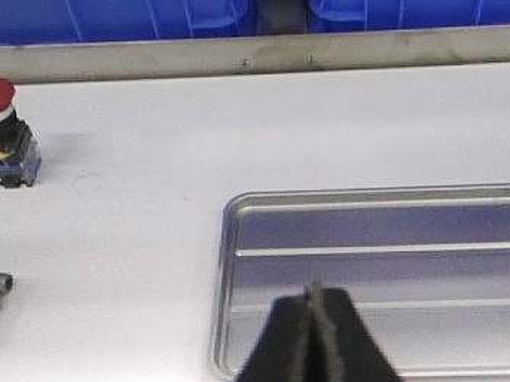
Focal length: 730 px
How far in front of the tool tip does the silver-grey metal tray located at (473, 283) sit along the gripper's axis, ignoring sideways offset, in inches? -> 11.4 inches
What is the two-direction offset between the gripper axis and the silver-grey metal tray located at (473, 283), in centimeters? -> Right 10.1 centimeters, then down 16.1 centimeters
